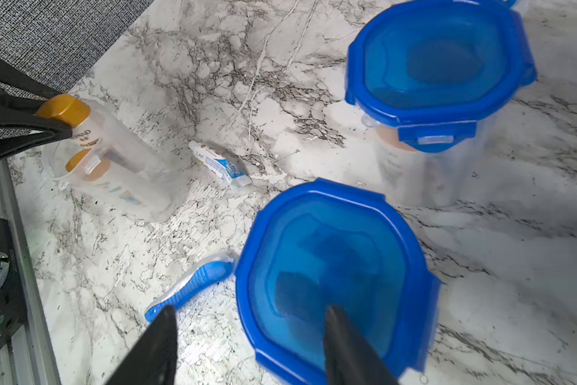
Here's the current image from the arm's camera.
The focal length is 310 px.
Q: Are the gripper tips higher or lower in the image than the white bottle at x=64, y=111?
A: lower
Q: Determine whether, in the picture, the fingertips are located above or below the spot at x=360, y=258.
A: below
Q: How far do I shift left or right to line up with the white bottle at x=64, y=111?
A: 15.9 centimetres to the left
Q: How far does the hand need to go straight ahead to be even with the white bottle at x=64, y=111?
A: 17.9 centimetres
